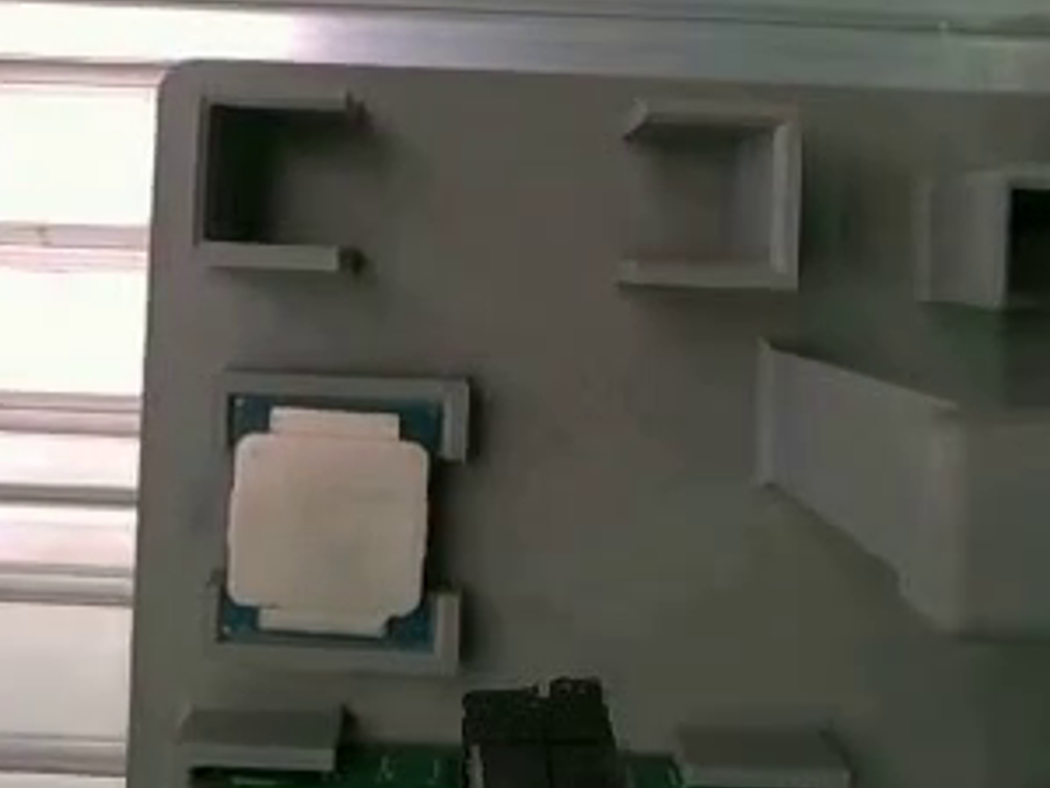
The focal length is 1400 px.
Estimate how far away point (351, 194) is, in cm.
32.3
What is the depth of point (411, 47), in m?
0.331
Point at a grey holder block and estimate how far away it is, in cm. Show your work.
Location: (1002, 513)
Edge pixels: (921, 615), (966, 410)
Size in the image = √((966 - 921)² + (615 - 410)²) = 210 px
Physical size ≈ 2.8 cm
Depth = focal length · physical size / size in the image = 1400 · 2.8 / 210 = 18.7 cm
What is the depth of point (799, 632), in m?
0.320
